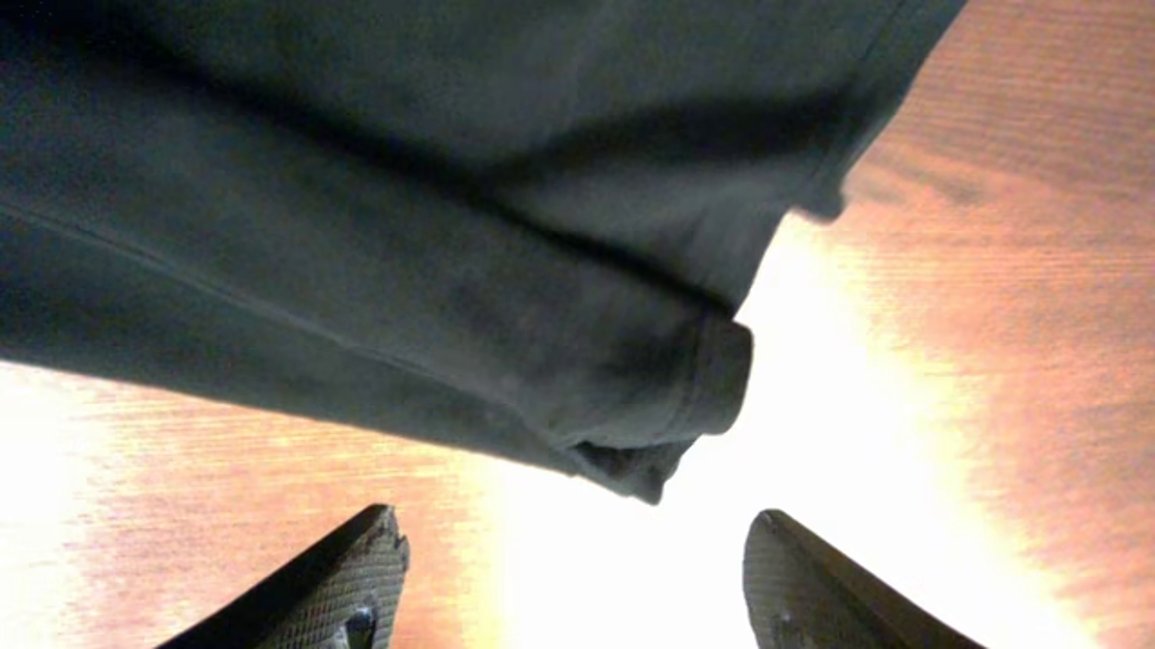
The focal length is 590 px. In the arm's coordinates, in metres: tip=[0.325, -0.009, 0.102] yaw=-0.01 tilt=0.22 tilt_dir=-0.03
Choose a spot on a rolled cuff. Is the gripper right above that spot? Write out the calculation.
Rolled cuff: at (720, 377)
Going straight down, the gripper lands at: (504, 305)
Error right in the picture ≈ 0.066 m
Error up in the picture ≈ -0.022 m
Picture right, in the arm's axes = (cos(yaw), sin(yaw)) = (cos(-0.01), sin(-0.01)) = (1.000, -0.010)
Picture up, in the arm's axes = (-sin(yaw), cos(yaw)) = (0.010, 1.000)
Move = error right × picture right + error up × picture up = 0.066 × (1.000, -0.010) + (-0.022) × (0.010, 1.000) = (0.066, -0.023) m
Goal = tip + move = (0.325, -0.009) + (0.066, -0.023) = (0.391, -0.032) m
Length of the move = √(0.066² + (-0.023)²) = 0.070 m
Lined up (within 0.02 m)? 0.070 ≥ 0.02, so no
